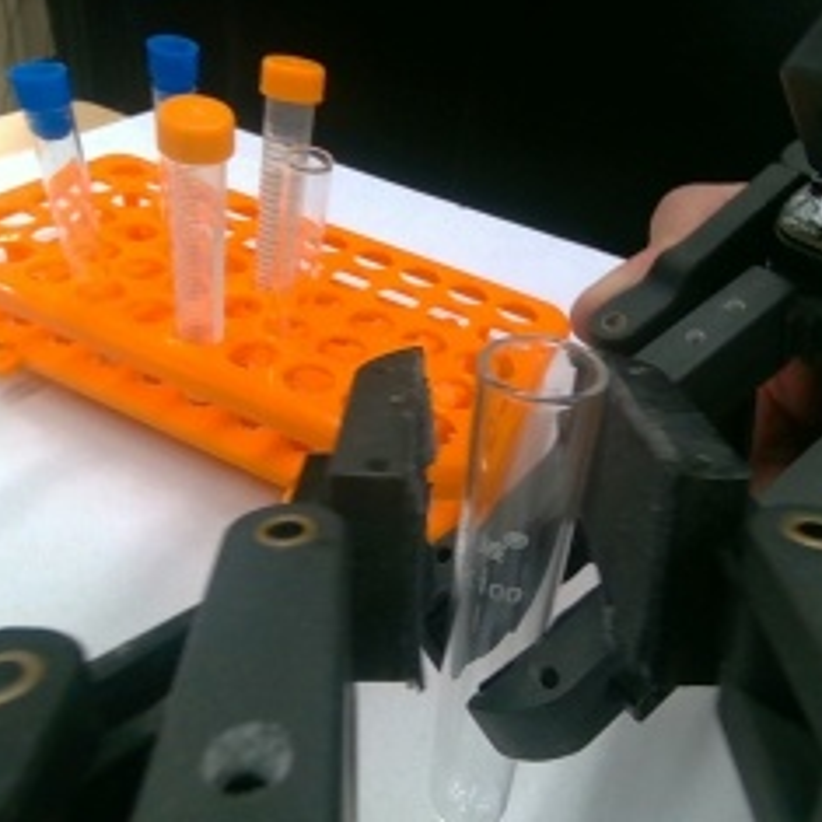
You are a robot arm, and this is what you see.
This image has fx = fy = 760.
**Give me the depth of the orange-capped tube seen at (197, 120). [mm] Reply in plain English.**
The orange-capped tube seen at (197, 120) has a depth from the camera of 207mm.

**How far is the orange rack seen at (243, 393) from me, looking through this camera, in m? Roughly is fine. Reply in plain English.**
Looking through the camera, the orange rack seen at (243, 393) is about 0.25m away.

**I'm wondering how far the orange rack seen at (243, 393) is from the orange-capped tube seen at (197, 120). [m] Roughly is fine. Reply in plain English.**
The direct distance between the orange-capped tube seen at (197, 120) and the orange rack seen at (243, 393) works out to 0.09m.

